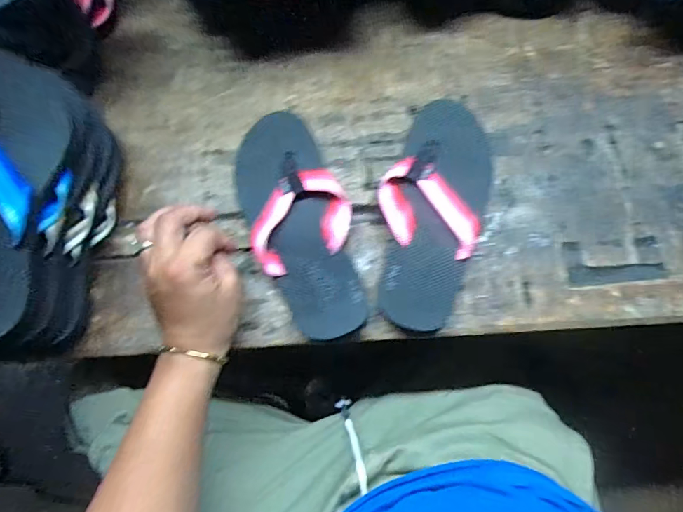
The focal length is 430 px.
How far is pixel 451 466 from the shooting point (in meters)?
0.401

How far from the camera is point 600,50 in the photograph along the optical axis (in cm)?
51.6

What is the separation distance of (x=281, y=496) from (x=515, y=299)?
302 millimetres

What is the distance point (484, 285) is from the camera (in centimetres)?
43.2

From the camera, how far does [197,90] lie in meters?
0.503

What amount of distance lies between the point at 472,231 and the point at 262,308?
0.217m

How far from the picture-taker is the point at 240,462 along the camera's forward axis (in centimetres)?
42.7

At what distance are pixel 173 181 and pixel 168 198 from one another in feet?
0.065

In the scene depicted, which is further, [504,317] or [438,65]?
[438,65]

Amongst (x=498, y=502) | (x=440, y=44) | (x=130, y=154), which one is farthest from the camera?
(x=440, y=44)

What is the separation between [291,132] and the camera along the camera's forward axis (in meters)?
0.463

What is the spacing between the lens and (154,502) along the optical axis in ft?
0.983

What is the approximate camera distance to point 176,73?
501mm

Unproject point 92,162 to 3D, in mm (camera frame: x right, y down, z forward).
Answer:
(-241, -91, 414)

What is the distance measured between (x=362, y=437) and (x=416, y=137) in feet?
1.031

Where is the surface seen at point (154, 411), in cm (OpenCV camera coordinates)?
(-14.4, 12.0, 33.0)

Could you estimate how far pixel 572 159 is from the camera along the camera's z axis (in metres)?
0.474

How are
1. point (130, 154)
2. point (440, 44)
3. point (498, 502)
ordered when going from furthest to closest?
point (440, 44), point (130, 154), point (498, 502)

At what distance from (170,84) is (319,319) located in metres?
0.324

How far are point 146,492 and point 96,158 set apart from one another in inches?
12.04

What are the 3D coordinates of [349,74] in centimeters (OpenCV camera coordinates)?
(1.0, -21.5, 50.8)

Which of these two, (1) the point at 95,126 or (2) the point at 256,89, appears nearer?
(1) the point at 95,126

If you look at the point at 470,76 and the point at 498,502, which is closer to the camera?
the point at 498,502
